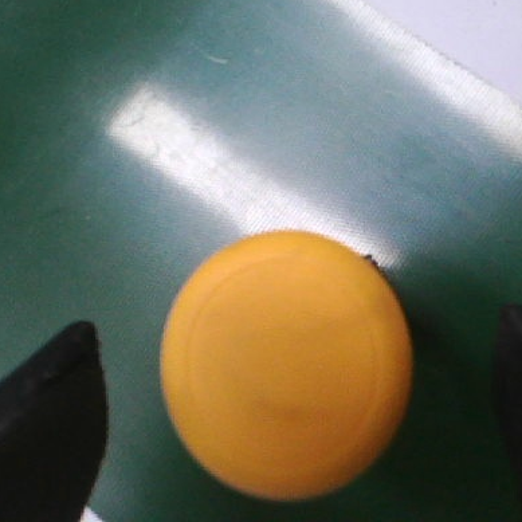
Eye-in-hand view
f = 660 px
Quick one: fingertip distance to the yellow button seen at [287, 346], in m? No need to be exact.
It's 0.01 m.
